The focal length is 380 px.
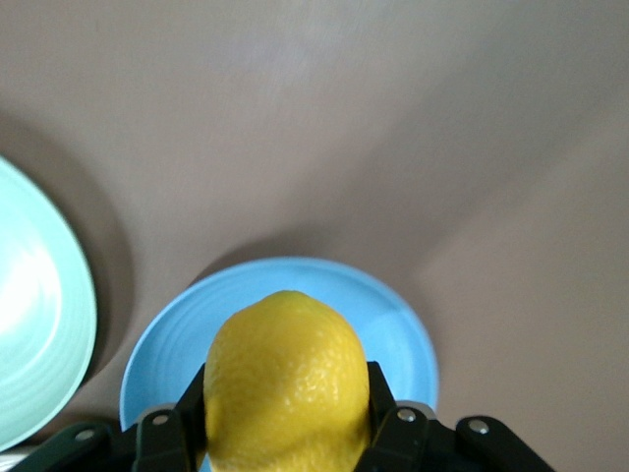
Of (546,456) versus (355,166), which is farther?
(546,456)

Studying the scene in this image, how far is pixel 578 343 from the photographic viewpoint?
0.276 metres

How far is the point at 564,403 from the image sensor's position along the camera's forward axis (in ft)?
0.954

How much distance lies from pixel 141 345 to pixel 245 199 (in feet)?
0.335

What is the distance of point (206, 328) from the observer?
23.4 cm

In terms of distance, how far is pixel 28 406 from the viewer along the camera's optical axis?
0.221 metres

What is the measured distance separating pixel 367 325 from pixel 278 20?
18.6 cm

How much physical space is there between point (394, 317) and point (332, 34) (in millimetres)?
169

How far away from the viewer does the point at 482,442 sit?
0.322 feet

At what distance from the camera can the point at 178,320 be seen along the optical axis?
0.734 ft

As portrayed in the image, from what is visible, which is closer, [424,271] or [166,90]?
[166,90]

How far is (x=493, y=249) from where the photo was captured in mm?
249

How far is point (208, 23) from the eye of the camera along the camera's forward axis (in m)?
0.195

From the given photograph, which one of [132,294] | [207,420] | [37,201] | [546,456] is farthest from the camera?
[546,456]

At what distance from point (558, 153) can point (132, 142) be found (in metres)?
0.254

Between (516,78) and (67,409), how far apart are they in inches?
13.65

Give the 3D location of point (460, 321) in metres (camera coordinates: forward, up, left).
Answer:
(0.261, -0.057, -0.099)

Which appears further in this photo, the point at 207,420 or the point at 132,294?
the point at 132,294

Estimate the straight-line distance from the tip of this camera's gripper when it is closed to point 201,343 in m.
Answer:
0.095

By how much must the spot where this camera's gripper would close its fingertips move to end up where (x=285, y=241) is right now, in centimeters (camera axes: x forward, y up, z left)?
(6.8, 5.7, 0.8)

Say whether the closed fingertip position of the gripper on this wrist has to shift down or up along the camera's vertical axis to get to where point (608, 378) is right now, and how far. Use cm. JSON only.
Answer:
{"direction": "down", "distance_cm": 4.8}

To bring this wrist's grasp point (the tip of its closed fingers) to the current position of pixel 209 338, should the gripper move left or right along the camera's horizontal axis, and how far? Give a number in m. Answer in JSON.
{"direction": "left", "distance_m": 0.056}

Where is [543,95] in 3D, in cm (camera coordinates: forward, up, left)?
(22.5, 8.5, -13.6)

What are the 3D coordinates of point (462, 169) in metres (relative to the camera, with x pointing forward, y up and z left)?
(0.232, 0.042, -0.089)

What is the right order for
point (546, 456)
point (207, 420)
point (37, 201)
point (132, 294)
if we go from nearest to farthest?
point (207, 420) → point (37, 201) → point (132, 294) → point (546, 456)

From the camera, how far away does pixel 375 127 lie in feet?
0.719

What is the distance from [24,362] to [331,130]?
225 millimetres
